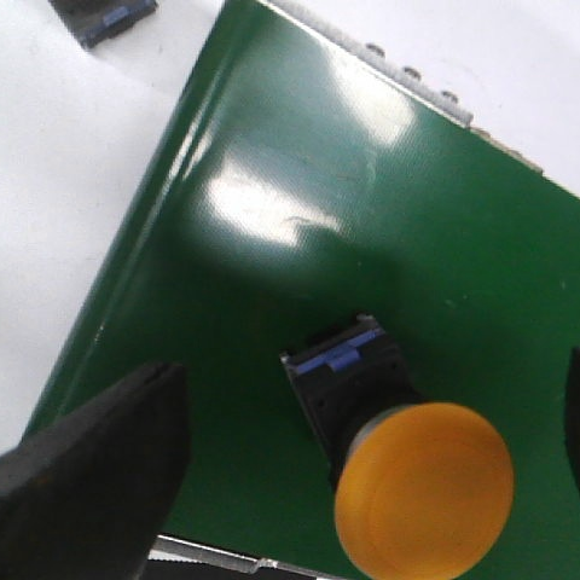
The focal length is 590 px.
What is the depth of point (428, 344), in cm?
19.6
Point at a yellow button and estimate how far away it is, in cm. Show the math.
Position in the image: (425, 488)
Endpoints: (337, 491), (512, 491)
Size in the image = 512 − 337 = 175 px
True size ≈ 3.8 cm
Distance = focal length × true size ÷ size in the image = 590 × 3.8 ÷ 175 = 12.8 cm
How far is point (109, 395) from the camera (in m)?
0.092
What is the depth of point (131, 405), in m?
0.088
